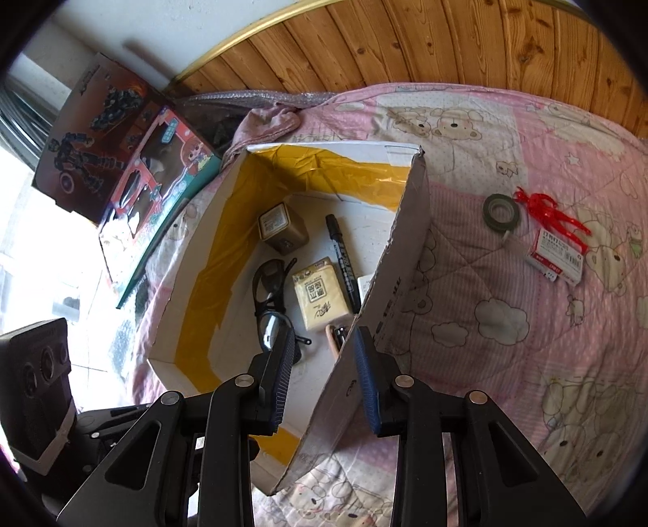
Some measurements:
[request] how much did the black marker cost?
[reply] Can't tell the marker's price from a photo.
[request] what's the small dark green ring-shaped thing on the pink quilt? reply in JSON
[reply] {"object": "roll of tape"}
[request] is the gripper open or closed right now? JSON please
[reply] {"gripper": "open"}
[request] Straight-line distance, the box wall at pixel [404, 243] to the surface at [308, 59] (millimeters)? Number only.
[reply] 428
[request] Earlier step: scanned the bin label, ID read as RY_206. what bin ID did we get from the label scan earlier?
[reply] The bin label scanned as RY_206.
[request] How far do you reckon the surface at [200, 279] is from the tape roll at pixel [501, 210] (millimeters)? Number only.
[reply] 376
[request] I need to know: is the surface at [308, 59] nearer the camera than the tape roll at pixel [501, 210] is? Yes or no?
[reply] no
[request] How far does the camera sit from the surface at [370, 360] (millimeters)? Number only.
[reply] 92
